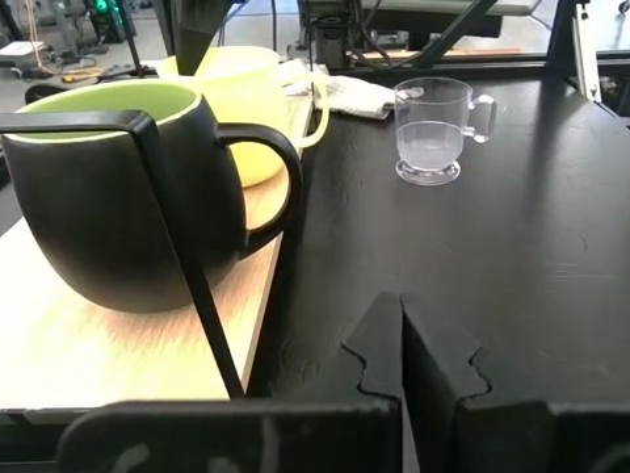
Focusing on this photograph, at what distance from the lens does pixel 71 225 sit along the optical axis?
20.7cm

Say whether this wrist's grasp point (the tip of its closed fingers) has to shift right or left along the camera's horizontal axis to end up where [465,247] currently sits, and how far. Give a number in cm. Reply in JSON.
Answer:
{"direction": "right", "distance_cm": 10.5}

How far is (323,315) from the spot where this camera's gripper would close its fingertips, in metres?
0.203

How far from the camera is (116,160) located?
0.193 meters

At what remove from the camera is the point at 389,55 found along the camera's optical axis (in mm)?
751

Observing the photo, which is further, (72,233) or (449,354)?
(72,233)

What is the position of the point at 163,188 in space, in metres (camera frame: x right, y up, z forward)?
(-0.046, 0.015, 0.137)

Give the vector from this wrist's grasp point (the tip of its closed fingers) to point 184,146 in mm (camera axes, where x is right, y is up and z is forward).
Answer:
(-83, 63, 102)

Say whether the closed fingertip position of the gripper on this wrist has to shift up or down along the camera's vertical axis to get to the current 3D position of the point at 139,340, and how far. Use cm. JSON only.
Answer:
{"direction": "down", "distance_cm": 4.0}

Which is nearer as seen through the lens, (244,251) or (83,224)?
(83,224)

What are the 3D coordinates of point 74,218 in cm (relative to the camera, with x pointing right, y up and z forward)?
(-10.8, 0.8, 20.4)

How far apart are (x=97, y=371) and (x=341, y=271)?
0.580 feet

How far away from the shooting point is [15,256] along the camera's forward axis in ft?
1.071

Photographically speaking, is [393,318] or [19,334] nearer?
[393,318]

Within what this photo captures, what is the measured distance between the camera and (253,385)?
26.9cm

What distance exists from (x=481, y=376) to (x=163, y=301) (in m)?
0.213

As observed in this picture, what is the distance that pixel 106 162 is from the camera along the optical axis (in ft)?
0.633

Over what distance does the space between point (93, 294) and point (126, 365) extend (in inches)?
1.67

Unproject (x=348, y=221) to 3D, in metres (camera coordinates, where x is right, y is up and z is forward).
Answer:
(0.032, 0.014, 0.393)

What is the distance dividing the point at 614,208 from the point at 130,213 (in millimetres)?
404

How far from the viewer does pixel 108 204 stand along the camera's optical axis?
200 millimetres

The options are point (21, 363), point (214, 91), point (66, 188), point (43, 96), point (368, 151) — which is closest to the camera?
point (66, 188)

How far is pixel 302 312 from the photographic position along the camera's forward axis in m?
0.311

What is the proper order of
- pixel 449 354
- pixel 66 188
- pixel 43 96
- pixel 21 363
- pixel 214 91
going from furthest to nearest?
1. pixel 43 96
2. pixel 214 91
3. pixel 21 363
4. pixel 66 188
5. pixel 449 354

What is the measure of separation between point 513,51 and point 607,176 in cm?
43.5

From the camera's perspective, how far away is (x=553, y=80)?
2.140 feet

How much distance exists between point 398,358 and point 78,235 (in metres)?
0.187
